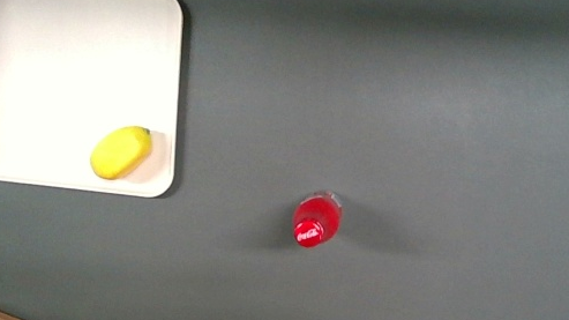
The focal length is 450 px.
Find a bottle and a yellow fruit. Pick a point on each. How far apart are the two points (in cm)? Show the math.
Bottle: pixel (316, 221), depth ≈ 42.7 cm
Yellow fruit: pixel (124, 149), depth ≈ 54.7 cm
Offset across the image ≈ 26.1 cm
Depth offset = 54.7 - 42.7 = 12.0 cm
Straight-line distance = sqrt(offset across the image^2 + depth offset^2) = sqrt(26.1^2 + 12.0^2) = 28.7 cm
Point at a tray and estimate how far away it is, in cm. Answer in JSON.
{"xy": [75, 59], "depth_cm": 57.6}
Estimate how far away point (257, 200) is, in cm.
59.8
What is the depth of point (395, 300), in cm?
61.5
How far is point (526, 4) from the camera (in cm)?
56.1
